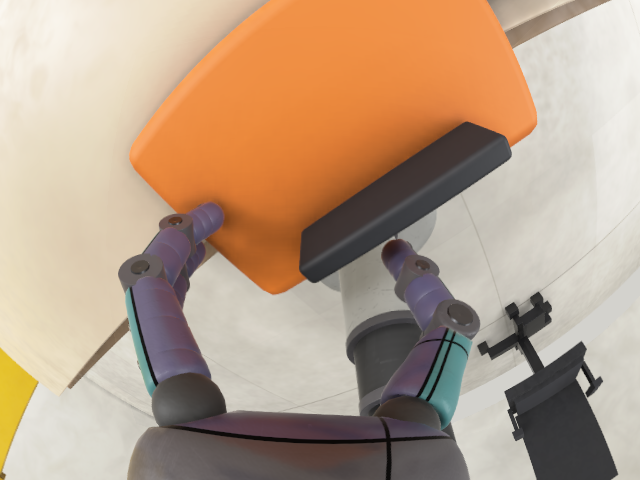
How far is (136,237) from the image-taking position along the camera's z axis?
0.436 feet

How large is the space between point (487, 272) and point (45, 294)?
1.458 meters

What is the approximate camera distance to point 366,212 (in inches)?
2.93

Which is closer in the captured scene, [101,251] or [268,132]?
[268,132]

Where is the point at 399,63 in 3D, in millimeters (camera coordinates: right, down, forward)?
(23, -52, 66)

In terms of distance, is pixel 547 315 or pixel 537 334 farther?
pixel 537 334

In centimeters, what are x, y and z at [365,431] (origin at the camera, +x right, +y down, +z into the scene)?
(0.6, 2.6, 3.1)

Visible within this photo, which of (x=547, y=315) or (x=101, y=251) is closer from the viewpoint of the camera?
(x=101, y=251)

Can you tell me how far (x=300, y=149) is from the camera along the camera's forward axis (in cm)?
8.0

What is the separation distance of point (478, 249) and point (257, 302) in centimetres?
102.2

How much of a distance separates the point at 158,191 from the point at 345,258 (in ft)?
0.233

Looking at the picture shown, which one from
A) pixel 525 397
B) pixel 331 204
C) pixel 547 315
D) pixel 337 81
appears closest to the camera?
pixel 337 81

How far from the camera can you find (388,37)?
62 millimetres

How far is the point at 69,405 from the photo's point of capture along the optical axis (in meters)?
1.536

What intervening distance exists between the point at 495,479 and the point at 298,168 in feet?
11.467

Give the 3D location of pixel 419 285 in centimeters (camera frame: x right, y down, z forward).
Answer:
(2.9, 1.3, 7.5)

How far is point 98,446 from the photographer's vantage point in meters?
1.523

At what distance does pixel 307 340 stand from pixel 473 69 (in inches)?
55.73

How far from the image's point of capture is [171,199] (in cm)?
8.8

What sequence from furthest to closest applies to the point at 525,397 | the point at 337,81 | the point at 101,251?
the point at 525,397 → the point at 101,251 → the point at 337,81

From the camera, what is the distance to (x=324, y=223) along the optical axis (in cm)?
8.7

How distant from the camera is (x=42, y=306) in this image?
17.4cm

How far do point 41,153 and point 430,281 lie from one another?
216mm
